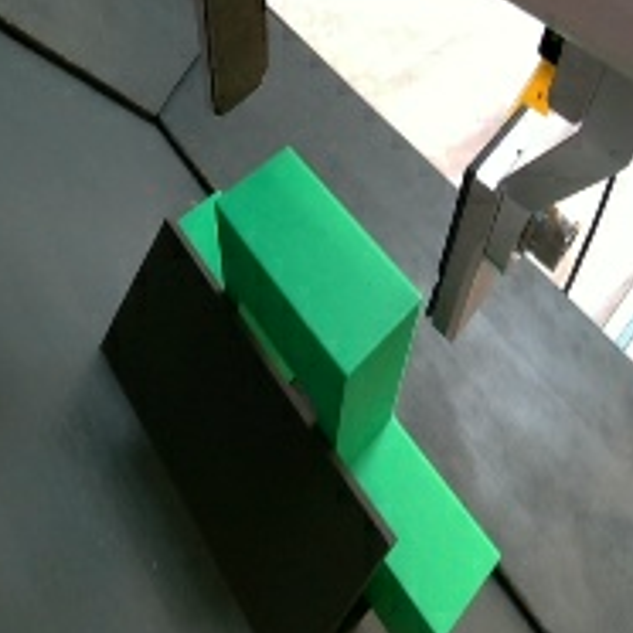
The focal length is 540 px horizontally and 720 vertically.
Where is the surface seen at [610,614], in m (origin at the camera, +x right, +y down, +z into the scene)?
(0.189, 0.144, 0.352)

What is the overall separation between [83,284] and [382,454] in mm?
141

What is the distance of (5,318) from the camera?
181mm

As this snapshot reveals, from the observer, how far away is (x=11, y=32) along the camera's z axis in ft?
1.269

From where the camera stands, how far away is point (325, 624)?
0.160 metres

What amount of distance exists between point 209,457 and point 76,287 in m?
0.092

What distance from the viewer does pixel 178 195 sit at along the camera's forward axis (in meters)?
0.423

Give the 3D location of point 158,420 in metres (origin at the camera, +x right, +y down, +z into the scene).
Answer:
(-0.058, 0.028, 0.194)

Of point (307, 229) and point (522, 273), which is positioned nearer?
point (307, 229)

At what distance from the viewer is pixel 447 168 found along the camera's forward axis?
619mm

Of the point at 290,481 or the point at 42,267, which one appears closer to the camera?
the point at 290,481

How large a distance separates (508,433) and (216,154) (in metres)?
0.319

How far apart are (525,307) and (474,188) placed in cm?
38.6

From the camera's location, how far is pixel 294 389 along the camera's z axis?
7.48 inches

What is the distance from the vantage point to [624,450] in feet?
1.334

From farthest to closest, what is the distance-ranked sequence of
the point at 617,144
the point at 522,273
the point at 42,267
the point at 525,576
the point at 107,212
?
1. the point at 522,273
2. the point at 525,576
3. the point at 107,212
4. the point at 42,267
5. the point at 617,144

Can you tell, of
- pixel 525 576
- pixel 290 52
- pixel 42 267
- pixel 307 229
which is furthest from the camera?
pixel 290 52

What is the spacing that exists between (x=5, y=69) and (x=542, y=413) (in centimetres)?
42.3

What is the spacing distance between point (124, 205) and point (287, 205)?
199 millimetres

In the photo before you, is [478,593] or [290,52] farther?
[290,52]

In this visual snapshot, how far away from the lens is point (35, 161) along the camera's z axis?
279 millimetres

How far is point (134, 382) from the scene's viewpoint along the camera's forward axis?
20.1 cm

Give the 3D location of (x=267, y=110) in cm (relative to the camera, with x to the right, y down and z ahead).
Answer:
(-5.1, -16.0, 54.4)
